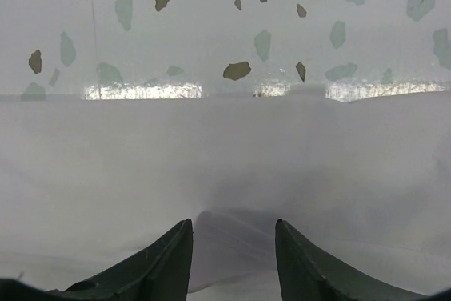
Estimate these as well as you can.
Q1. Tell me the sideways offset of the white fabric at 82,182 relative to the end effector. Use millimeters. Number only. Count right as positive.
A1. -90

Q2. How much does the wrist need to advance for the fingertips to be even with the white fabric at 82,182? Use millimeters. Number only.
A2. 41

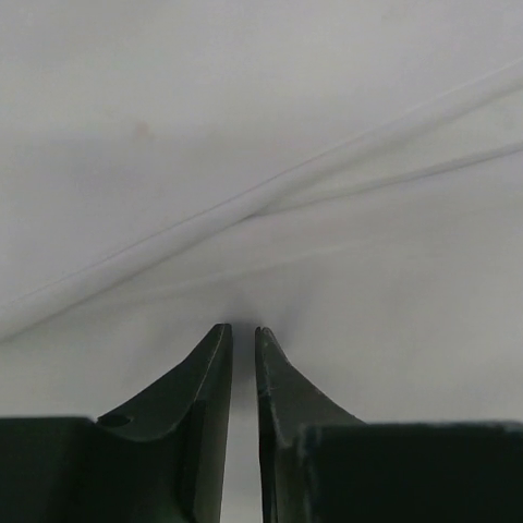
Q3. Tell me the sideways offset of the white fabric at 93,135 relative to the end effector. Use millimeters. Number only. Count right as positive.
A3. -47

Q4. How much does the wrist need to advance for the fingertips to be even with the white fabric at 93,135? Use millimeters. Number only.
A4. 41

